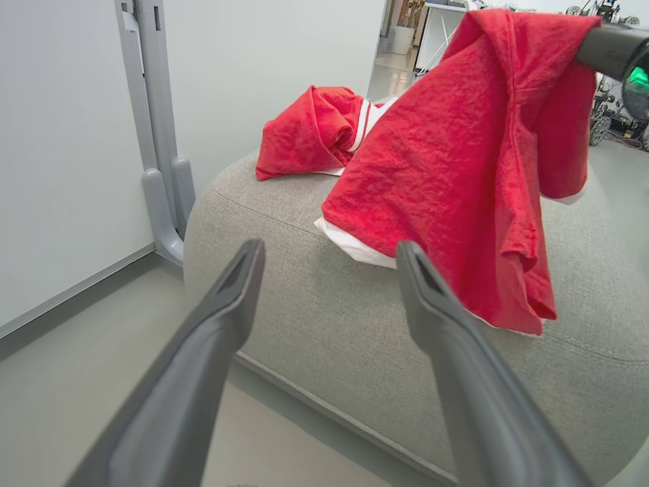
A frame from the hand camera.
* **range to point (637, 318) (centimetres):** 28.7
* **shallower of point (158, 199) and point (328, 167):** point (328, 167)
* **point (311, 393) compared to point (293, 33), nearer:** point (311, 393)
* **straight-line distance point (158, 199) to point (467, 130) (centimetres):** 53.2
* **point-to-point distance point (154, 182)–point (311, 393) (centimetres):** 44.5
